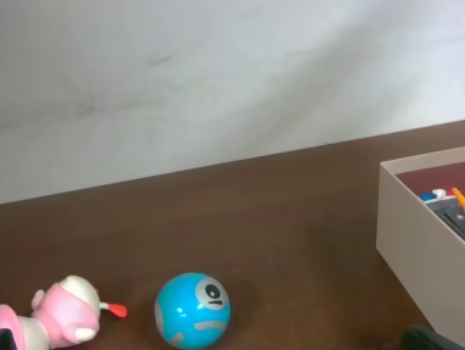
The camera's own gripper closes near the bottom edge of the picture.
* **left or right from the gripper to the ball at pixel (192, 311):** left
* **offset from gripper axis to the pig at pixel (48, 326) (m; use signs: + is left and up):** [0.134, -0.154]
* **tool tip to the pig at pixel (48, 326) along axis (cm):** 17.4
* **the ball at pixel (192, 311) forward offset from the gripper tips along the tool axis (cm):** 15.4
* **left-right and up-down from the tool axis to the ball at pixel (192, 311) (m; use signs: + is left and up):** [0.014, -0.121]
